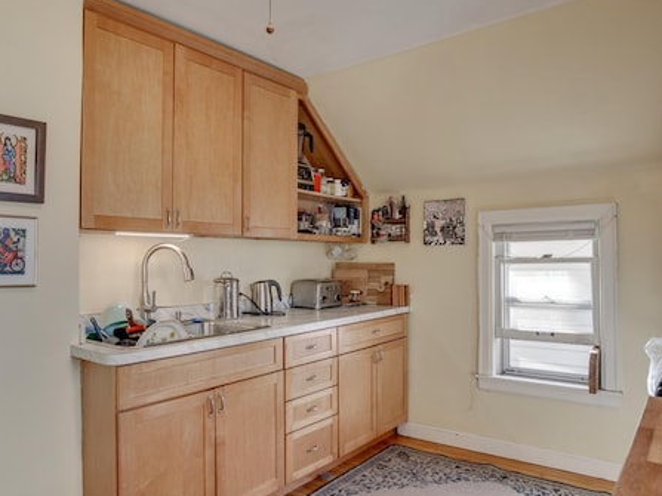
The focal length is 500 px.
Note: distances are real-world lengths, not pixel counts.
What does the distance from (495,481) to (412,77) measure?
2.40 metres

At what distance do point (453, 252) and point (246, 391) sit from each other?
1.86 meters

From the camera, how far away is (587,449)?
3.11m

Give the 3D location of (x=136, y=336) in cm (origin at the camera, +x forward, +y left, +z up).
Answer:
(225, 89, -41)

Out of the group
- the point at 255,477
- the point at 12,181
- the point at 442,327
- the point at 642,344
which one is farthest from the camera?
the point at 442,327

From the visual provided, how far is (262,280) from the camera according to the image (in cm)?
337

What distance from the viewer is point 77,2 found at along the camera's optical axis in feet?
6.87

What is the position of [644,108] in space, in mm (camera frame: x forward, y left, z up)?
(2680, -1600, 712)

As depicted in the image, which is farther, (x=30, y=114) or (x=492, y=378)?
(x=492, y=378)

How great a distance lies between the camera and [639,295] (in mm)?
2982

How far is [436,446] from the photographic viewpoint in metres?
3.53

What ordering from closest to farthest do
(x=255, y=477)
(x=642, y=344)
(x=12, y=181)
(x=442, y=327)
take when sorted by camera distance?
(x=12, y=181) < (x=255, y=477) < (x=642, y=344) < (x=442, y=327)

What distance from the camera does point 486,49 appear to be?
107 inches

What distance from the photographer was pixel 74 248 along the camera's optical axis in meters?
2.09

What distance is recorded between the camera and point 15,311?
1898 millimetres

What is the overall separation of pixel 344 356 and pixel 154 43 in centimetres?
201

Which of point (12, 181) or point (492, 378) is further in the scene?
point (492, 378)

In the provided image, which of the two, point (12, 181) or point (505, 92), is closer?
point (12, 181)

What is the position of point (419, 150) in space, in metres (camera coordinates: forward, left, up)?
(3.43, -0.59, 0.66)

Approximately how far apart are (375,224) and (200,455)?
7.32 feet

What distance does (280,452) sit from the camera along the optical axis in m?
2.60

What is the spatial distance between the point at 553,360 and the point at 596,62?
1835mm

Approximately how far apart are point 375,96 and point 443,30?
65cm
